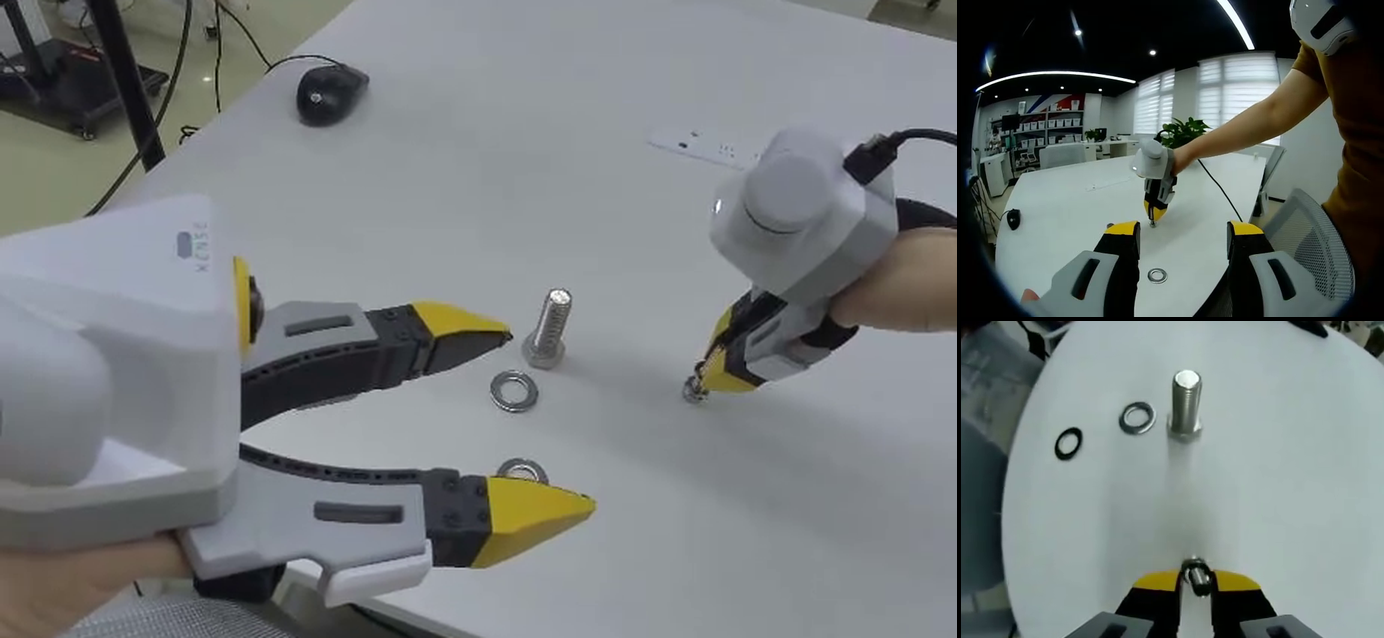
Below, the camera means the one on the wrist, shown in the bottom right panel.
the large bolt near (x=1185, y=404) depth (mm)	116
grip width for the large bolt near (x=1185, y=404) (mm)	18
